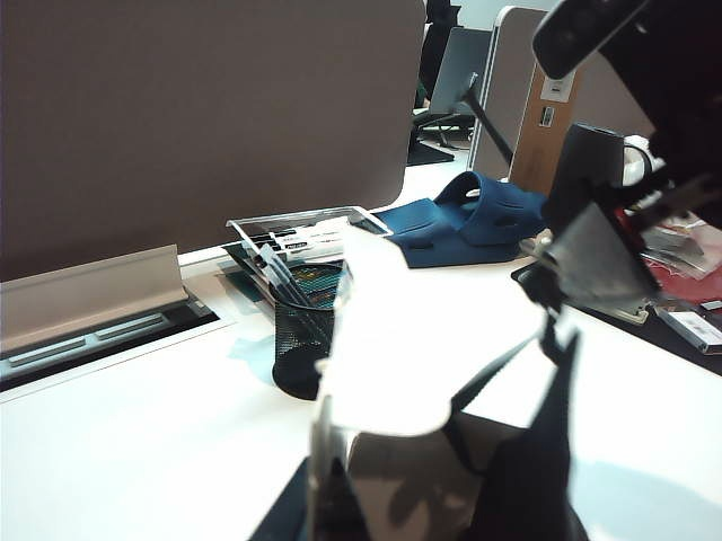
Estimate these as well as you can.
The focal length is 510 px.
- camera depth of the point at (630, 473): 425 mm
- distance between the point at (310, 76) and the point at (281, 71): 45 mm
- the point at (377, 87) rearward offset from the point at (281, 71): 114 mm
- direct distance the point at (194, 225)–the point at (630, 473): 540 mm
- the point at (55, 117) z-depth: 499 mm
